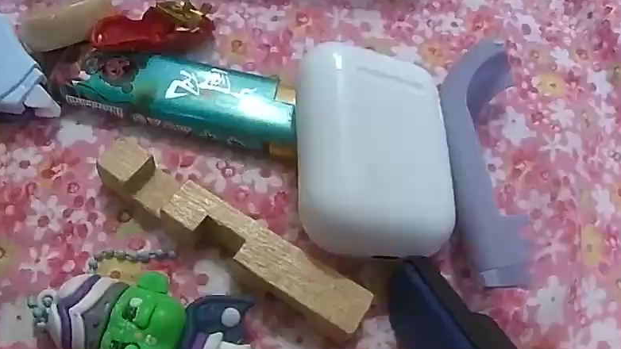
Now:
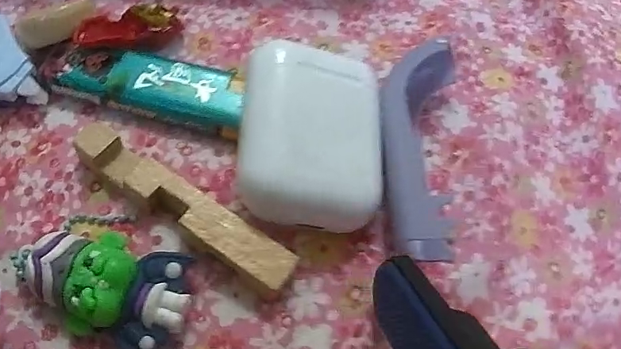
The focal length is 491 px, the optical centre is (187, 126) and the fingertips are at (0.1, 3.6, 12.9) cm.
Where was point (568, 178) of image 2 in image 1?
out of view
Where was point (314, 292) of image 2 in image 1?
[385, 330]
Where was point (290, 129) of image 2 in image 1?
[356, 145]
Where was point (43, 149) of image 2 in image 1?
[57, 171]
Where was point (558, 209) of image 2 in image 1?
[619, 222]
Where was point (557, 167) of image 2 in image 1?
[614, 178]
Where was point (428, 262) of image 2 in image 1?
[504, 289]
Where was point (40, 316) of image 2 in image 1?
out of view
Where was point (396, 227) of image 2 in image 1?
[472, 252]
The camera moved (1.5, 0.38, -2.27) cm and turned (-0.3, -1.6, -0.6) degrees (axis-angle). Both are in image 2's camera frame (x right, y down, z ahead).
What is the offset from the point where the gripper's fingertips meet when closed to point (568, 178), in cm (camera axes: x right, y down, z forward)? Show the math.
Same point in image 1: out of view, so can't triangulate
Depth ≈ 12.8 cm
Right of the camera ≈ 12.9 cm
Down from the camera ≈ 1.8 cm
Offset = (right, down, depth) - fingertips = (12.9, 1.8, 12.8) - (0.1, 3.6, 12.9) = (12.8, -1.8, -0.1) cm
Between the fingers? no
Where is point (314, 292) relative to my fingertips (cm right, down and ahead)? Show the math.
Same point in image 1: (385, 330)
Lens distortion: too large to triangulate
Depth ≈ 12.3 cm
Right of the camera ≈ 3.4 cm
Down from the camera ≈ 4.5 cm
Offset = (right, down, depth) - fingertips = (3.4, 4.5, 12.3) - (0.1, 3.6, 12.9) = (3.3, 0.9, -0.6) cm
Between the fingers? maybe
